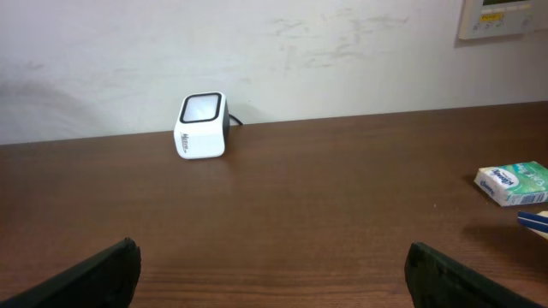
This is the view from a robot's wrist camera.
Is point (163, 125) at less than 1000 millimetres from the camera? Yes or no? Yes
I'm trying to figure out how much farther back point (359, 37) is than point (410, 174). Any idea (mm)? Roughly is fine. 134 millimetres
Which object, point (80, 260) or point (156, 40), has more distance to the camera? Point (156, 40)
Is distance camera to point (211, 82) smaller than 400 millimetres? Yes or no? No
Quick one: depth of point (398, 174) (mm)? Roughly is fine. 409 millimetres
Next, the distance between point (163, 125) and point (211, 82). I need it in mm. Roughly is fine. 163 millimetres
